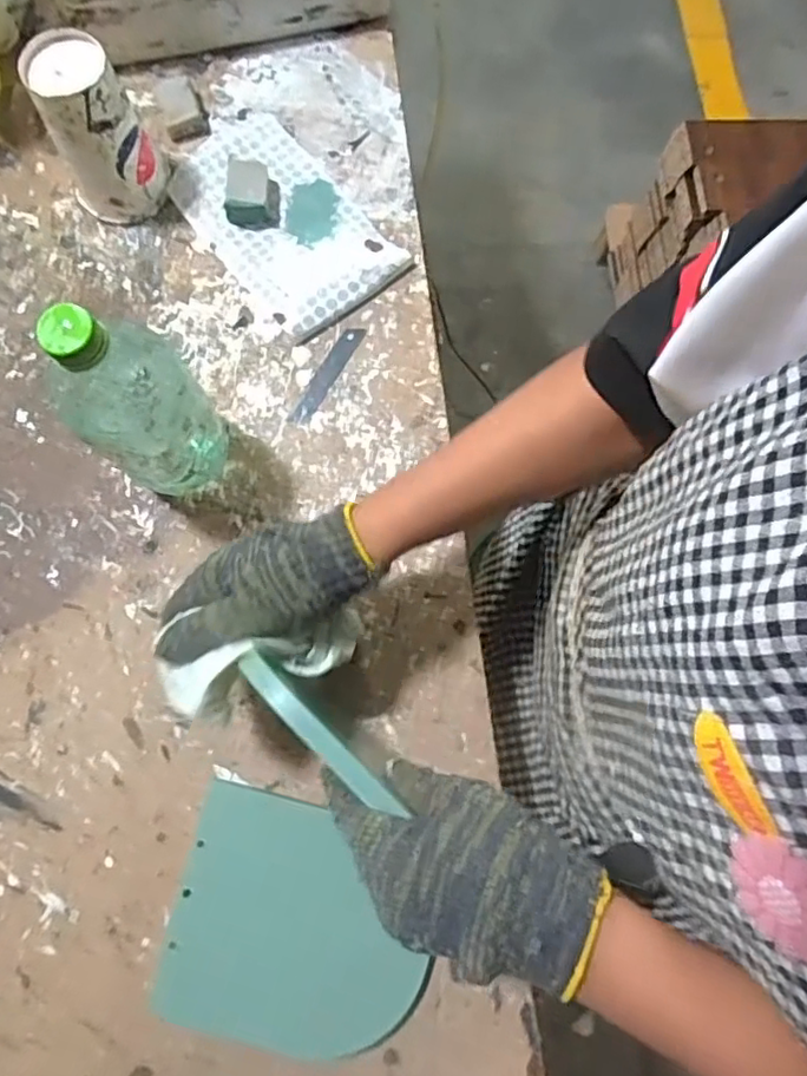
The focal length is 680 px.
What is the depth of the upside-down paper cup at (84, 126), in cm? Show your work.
Edge pixels: (47, 30), (143, 221)
Actual span ≈ 17.3 cm
Apparent span = √((143 - 47)² + (221 - 30)²) = 214 px
Distance from the camera = focal length × actual span / apparent span = 680 × 17.3 / 214 = 55.0 cm
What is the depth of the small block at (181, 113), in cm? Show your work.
Edge pixels: (168, 77), (192, 139)
Actual span ≈ 6.0 cm
Apparent span = √((192 - 168)² + (139 - 77)²) = 66 px
Distance from the camera = focal length × actual span / apparent span = 680 × 6.0 / 66 = 61.8 cm
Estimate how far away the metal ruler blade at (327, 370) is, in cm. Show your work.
Edge pixels: (358, 328), (295, 424)
Actual span ≈ 9.5 cm
Apparent span = √((358 - 295)² + (424 - 328)²) = 115 px
Distance from the camera = focal length × actual span / apparent span = 680 × 9.5 / 115 = 56.2 cm
